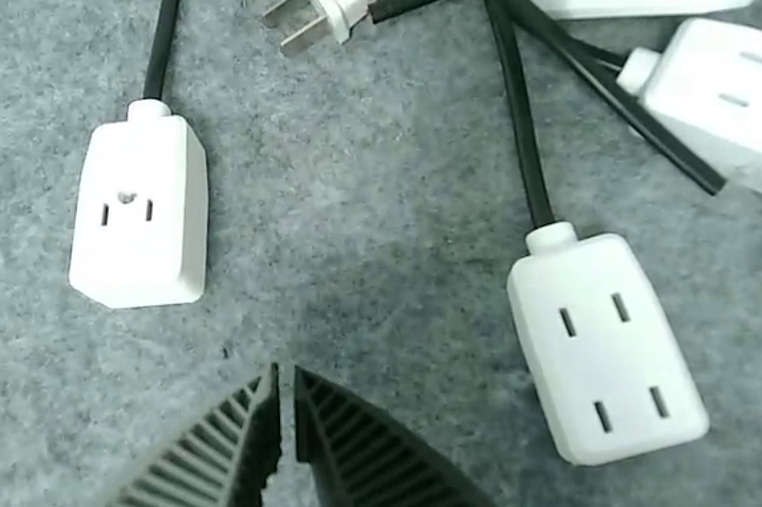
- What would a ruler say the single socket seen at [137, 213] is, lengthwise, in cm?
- 5.8 centimeters.
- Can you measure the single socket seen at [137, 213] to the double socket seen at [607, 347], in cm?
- 11.6 centimeters.
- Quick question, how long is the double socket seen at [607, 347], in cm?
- 5.6 centimeters.
